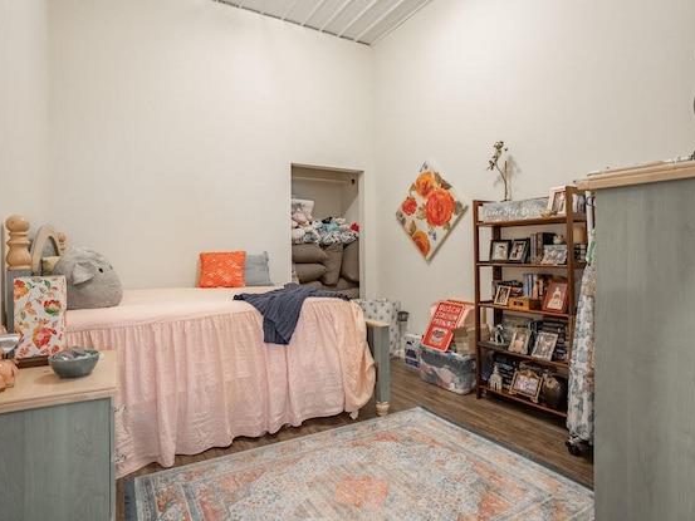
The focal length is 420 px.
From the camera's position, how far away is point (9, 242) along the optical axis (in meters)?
1.68

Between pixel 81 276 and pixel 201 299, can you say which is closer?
pixel 81 276

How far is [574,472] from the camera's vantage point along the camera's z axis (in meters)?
2.02

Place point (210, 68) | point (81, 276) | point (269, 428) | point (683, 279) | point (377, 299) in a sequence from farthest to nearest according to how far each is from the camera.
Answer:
point (377, 299)
point (210, 68)
point (269, 428)
point (81, 276)
point (683, 279)

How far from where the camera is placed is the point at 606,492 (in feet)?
3.46

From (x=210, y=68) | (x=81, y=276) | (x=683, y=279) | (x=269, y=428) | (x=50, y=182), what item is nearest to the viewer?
(x=683, y=279)

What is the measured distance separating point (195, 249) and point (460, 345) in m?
2.43

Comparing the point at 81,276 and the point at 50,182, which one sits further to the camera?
the point at 50,182

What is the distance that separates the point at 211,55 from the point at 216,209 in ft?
4.63

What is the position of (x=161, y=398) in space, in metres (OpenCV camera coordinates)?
(-0.95, 0.70, 2.11)

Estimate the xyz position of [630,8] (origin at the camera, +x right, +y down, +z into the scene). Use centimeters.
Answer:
(164, -147, 250)

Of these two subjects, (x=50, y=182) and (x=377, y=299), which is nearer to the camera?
(x=50, y=182)

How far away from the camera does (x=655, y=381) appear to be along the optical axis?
3.15 ft

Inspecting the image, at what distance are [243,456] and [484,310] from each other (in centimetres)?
218

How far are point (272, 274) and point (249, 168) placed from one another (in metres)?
1.05

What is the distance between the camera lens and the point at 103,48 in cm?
339

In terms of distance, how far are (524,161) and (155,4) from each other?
11.0 feet

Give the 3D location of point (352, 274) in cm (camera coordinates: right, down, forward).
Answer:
(5, 16, 482)

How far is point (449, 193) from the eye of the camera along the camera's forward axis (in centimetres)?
372

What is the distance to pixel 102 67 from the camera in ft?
11.1

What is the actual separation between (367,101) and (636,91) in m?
2.80

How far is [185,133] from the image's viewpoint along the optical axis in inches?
146

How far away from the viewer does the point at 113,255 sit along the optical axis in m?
3.42
